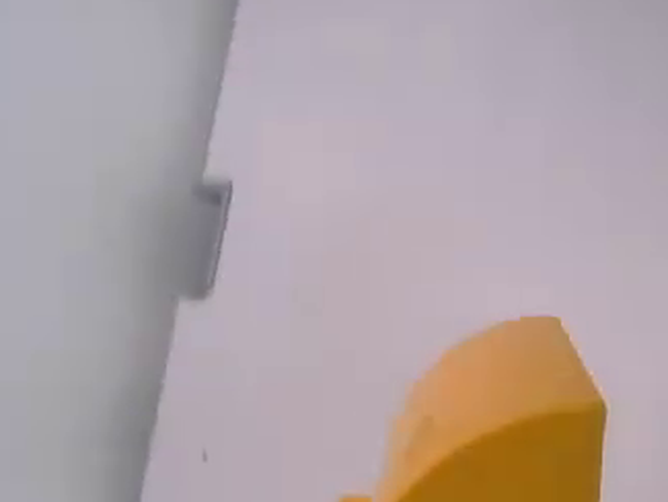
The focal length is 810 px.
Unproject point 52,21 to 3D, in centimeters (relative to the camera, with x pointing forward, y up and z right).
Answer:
(43.4, 11.4, -13.9)

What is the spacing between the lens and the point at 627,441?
0.240 metres

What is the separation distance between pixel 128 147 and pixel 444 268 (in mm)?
220

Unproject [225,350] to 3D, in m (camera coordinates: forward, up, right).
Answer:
(0.414, -0.051, -0.054)

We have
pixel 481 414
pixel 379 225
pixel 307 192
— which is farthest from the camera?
pixel 307 192

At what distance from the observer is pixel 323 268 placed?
0.372 m

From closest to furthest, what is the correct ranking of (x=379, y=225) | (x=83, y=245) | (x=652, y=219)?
1. (x=652, y=219)
2. (x=379, y=225)
3. (x=83, y=245)

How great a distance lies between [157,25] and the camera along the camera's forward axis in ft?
1.545

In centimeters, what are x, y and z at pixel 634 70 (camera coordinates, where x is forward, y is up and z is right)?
(27.3, 6.2, 10.4)

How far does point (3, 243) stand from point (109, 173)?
2.63 inches

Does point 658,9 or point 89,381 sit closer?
point 658,9

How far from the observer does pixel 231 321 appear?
41.7cm

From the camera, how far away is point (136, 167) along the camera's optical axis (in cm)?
46.4

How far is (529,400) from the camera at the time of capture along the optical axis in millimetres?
60

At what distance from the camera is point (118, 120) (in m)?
0.457

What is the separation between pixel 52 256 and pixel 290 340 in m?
0.142

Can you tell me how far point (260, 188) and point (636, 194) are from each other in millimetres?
214

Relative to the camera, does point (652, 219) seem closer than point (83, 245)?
Yes

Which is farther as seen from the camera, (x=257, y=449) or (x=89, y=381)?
(x=89, y=381)

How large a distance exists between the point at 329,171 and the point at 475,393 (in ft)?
1.056

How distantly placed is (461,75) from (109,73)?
0.686 ft

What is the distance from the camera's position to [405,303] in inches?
12.88

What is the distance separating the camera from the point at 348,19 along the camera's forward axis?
1.316ft
